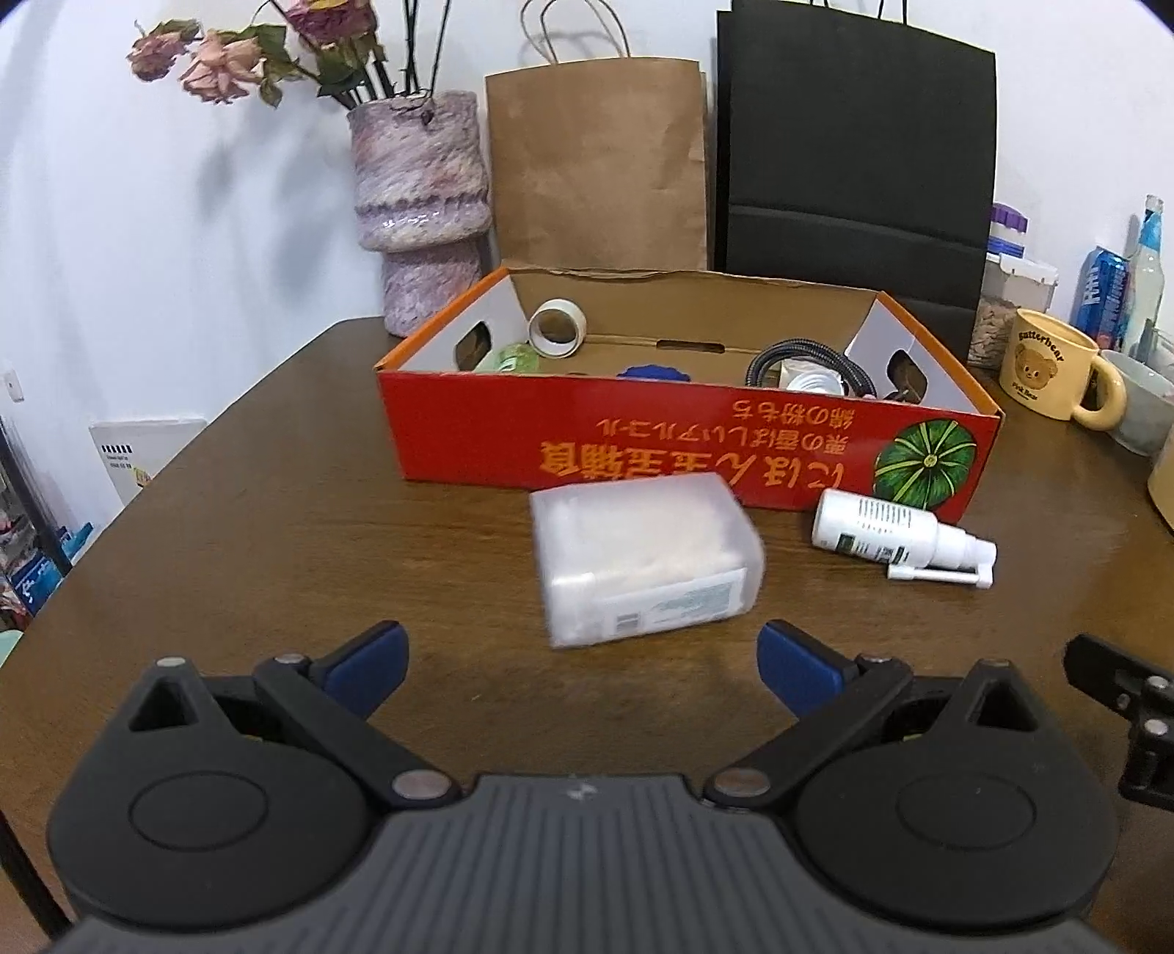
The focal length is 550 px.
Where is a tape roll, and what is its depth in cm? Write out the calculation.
Location: (556, 327)
Edge pixels: (558, 299), (558, 358)
Span in the image = 358 - 299 = 59 px
Physical span: about 5.0 cm
Distance from the camera = focal length * physical span / span in the image = 550 * 5.0 / 59 = 46.6 cm
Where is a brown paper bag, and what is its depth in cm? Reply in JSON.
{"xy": [599, 158], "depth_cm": 43.4}
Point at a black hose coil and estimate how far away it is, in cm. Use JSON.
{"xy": [810, 346], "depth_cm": 34.8}
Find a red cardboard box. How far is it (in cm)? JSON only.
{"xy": [661, 448], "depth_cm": 26.5}
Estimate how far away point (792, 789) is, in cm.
5.8
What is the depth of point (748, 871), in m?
0.043
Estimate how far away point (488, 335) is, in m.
0.401
